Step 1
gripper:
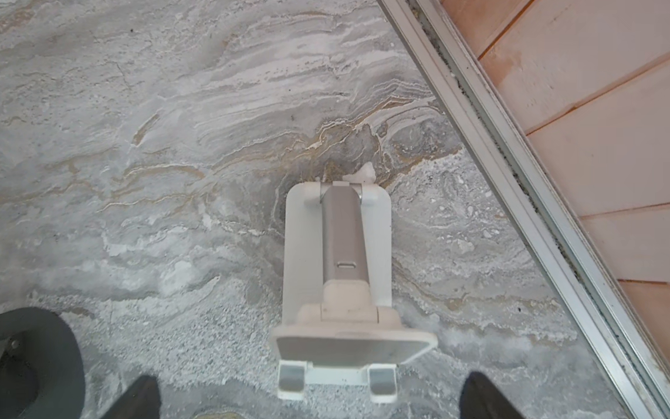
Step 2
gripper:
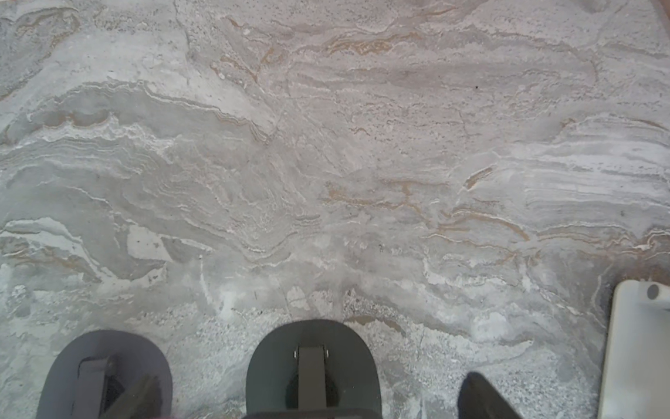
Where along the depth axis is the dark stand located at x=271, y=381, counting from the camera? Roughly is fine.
10 inches

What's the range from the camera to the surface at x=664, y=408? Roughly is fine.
10 inches

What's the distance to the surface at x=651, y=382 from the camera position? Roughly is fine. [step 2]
10 inches

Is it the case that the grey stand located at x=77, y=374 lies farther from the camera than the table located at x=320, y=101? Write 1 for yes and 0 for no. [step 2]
0

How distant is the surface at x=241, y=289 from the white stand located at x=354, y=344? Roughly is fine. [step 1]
4 inches

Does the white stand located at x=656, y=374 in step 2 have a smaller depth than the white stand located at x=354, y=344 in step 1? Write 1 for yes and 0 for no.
0

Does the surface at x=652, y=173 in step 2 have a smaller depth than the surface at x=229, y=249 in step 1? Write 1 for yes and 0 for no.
0

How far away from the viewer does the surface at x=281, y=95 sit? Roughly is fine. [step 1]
10 inches

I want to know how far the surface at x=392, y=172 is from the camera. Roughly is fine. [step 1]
10 inches

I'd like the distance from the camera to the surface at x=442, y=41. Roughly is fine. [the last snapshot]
12 inches

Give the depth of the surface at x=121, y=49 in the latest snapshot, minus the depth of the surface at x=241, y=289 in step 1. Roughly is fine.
2 inches

